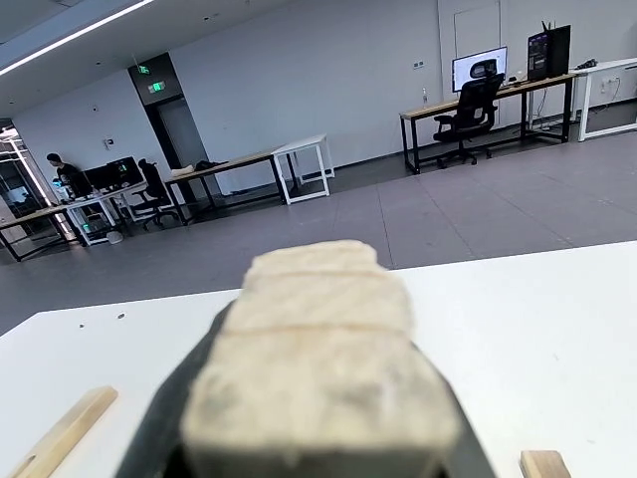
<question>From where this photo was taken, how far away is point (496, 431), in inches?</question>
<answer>9 in</answer>
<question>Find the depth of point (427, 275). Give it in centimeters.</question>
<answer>42 cm</answer>
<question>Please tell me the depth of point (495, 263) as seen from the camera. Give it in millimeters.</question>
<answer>403 mm</answer>
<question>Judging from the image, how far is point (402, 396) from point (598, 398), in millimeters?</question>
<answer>264 mm</answer>
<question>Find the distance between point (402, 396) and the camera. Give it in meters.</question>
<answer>0.07 m</answer>
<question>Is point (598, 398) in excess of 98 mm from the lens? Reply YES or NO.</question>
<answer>YES</answer>
